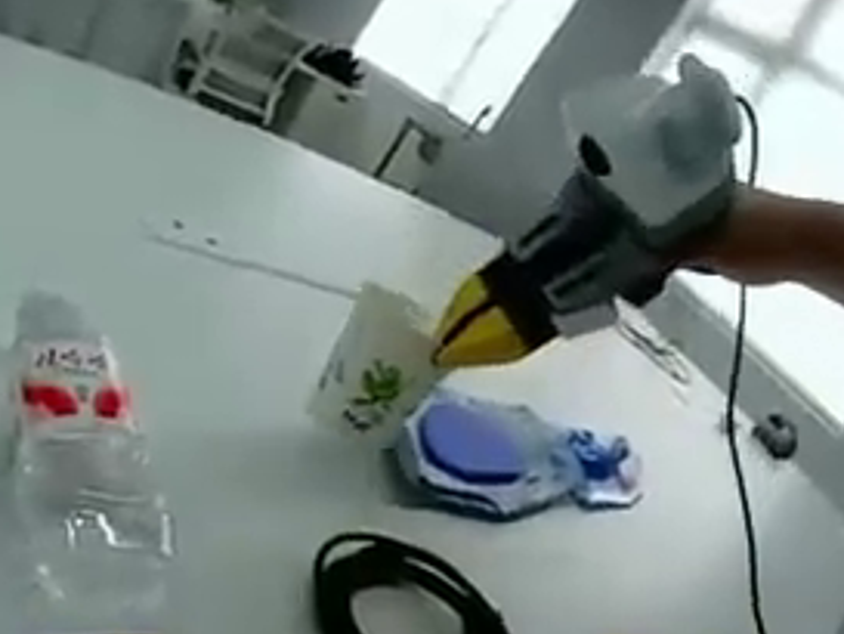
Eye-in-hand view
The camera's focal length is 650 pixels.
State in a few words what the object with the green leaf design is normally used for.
Holding drinks
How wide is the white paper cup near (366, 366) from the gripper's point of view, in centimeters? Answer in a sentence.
I'd estimate 5.6 cm.
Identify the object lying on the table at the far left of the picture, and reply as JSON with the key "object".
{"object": "clear plastic bottle"}
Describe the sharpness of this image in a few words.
Blurry and low resolution
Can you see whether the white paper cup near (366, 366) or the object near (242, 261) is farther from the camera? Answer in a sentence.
The object near (242, 261) is deeper.
